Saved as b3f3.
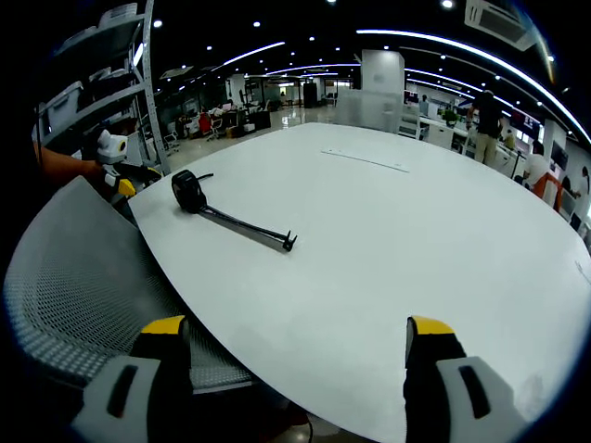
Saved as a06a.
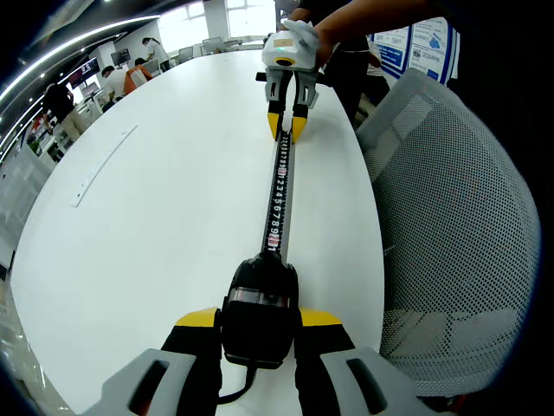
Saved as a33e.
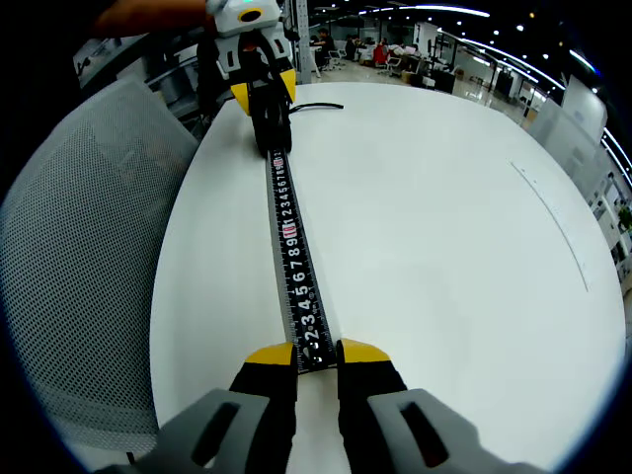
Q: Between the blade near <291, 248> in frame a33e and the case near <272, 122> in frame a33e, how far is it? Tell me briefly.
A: Looks like 0.16 m.
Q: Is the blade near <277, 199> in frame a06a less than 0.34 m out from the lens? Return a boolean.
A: true
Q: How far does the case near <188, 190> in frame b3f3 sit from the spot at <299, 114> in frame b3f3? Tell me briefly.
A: The distance is about 5.52 m.
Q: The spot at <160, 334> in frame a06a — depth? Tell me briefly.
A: I'd estimate 0.16 m.
